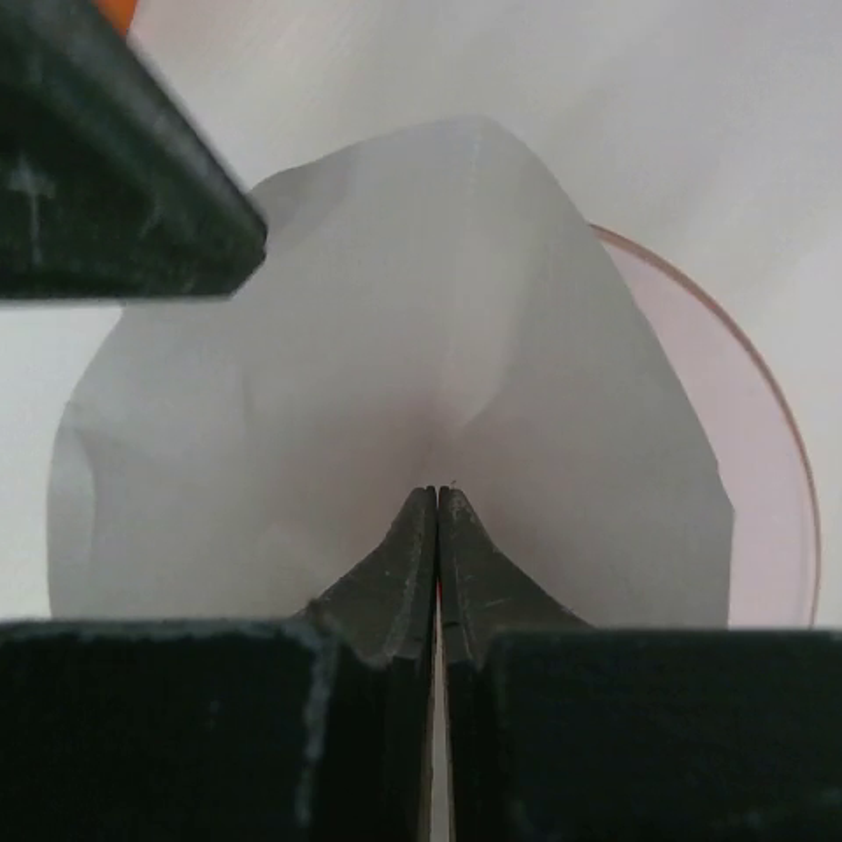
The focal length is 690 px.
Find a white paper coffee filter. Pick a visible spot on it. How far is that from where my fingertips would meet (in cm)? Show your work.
Where the fingertips would meet: at (437, 503), depth ≈ 14.9 cm
White paper coffee filter: at (437, 325), depth ≈ 31.4 cm
Forward = object depth - fingertip depth = 31.4 - 14.9 = 16.5 cm
Right of the fingertips ≈ -0.1 cm
Down from the fingertips ≈ -6.3 cm
Total distance = √(forward² + right² + down²) = √(16.5² + (-0.1)² + (-6.3)²) = 17.7 cm
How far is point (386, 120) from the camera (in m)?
0.314
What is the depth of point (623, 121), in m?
0.314
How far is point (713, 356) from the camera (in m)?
0.320
